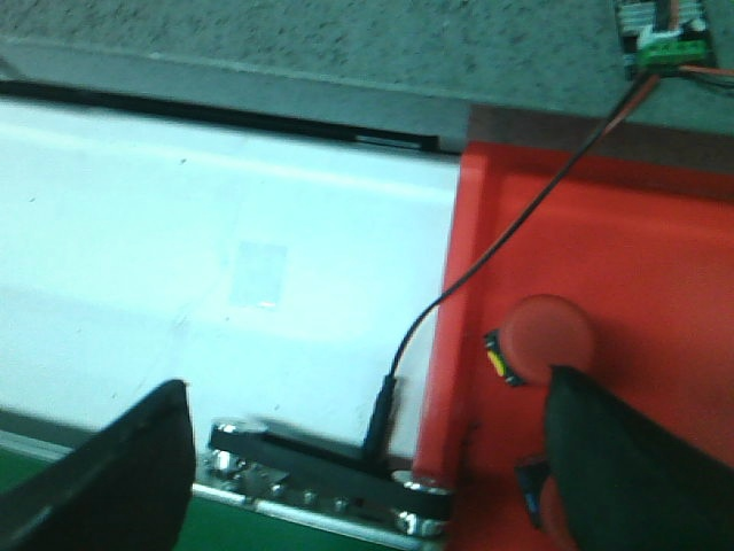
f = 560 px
When the red tray seen at (608, 253) and the bracket seen at (322, 465) are compared, the object farther from the robot's fingertips is the red tray.
In the frame, the bracket seen at (322, 465) relative to the small circuit board seen at (664, 32) is on the left.
For the red tray seen at (608, 253) versus the small circuit board seen at (664, 32) in the camera frame, the vertical direction is down.
